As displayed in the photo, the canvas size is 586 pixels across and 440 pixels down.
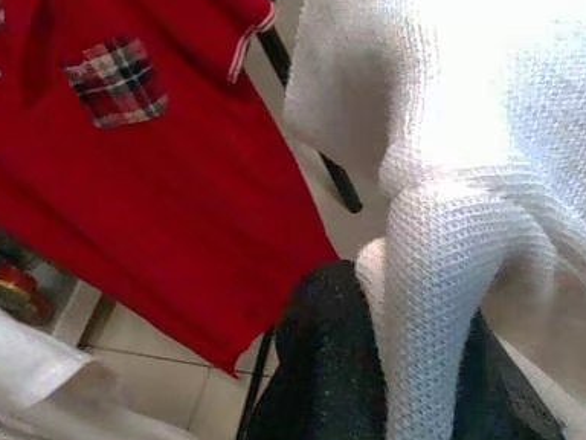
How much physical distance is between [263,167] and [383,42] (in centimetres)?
74.3

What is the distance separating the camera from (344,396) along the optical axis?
61 mm

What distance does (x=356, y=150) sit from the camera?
10.7 centimetres

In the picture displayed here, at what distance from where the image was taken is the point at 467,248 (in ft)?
0.196

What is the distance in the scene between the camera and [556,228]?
0.073 meters

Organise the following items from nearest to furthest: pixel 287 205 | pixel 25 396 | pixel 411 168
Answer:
pixel 411 168 → pixel 25 396 → pixel 287 205

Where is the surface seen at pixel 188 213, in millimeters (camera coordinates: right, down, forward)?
(-131, -7, 784)

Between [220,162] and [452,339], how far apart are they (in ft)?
2.365

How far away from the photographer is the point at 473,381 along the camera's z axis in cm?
6.2

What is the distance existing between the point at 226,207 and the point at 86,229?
0.176 metres

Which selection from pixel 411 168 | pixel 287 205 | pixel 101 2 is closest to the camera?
pixel 411 168

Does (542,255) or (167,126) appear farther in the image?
(167,126)

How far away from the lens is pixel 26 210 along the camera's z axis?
2.224ft

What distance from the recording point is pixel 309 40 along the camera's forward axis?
0.330 ft

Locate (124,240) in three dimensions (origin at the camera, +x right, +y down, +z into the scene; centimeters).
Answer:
(-19.9, 2.6, 73.7)

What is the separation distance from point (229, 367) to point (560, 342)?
86.2cm

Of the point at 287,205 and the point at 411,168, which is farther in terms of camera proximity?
the point at 287,205

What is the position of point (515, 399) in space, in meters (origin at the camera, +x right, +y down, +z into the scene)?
(0.024, 0.019, 0.063)

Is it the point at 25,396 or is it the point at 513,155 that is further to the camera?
the point at 25,396

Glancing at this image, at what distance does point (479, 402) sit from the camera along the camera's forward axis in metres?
0.060

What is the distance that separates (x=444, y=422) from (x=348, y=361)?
0.040 ft

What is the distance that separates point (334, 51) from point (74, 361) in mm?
365

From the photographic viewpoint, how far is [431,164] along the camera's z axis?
0.210ft
